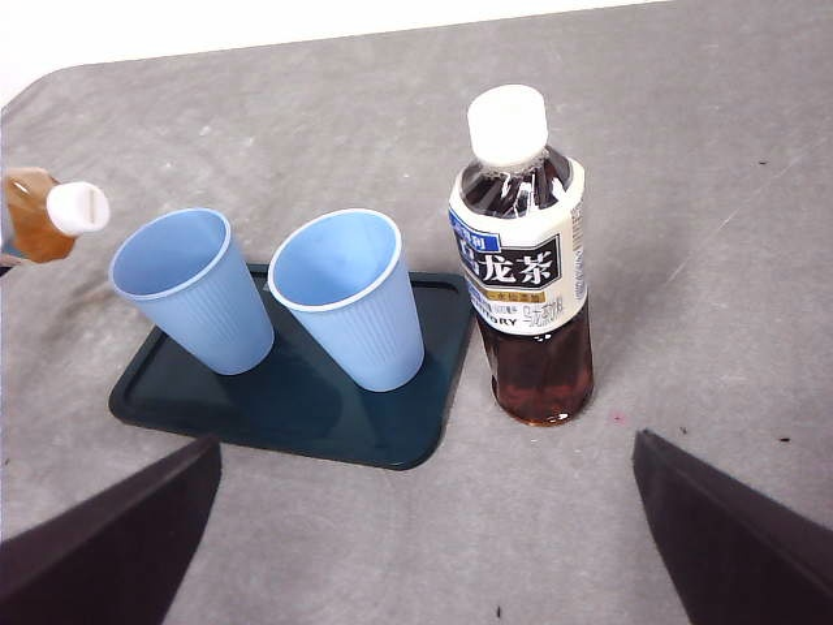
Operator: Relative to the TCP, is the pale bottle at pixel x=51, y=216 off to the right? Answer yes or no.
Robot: no
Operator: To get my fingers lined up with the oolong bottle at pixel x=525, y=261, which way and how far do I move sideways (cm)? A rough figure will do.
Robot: That's 4 centimetres to the right.
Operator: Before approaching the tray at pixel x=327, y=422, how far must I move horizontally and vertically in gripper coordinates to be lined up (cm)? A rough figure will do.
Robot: Shift 7 centimetres to the left and 14 centimetres down.
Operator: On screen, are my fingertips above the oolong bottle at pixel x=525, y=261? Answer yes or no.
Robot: No.
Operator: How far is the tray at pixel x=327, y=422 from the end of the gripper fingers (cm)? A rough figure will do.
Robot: The gap is 29 centimetres.
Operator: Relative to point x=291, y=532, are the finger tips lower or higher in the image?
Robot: The finger tips are higher in the image.
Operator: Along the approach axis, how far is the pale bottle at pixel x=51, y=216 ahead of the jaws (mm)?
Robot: 274 millimetres from the fingertips.
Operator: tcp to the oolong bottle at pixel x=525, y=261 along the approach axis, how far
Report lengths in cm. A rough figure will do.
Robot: That'd be 14 centimetres.
